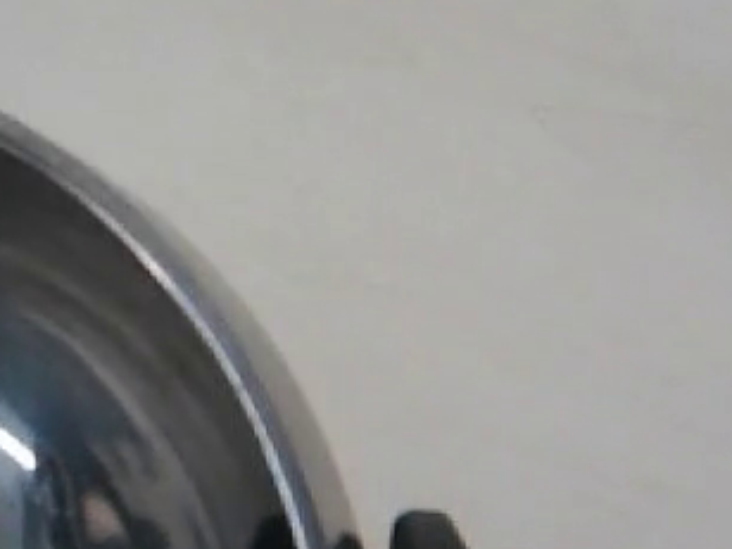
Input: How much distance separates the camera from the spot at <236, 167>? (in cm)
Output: 31.3 centimeters
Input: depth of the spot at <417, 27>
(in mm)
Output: 311 millimeters
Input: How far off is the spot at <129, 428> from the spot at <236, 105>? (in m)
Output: 0.190 meters
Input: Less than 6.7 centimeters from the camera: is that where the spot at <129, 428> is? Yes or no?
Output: no
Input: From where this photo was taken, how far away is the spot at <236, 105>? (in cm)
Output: 31.8 centimeters
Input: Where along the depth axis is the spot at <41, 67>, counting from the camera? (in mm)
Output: 335 millimeters
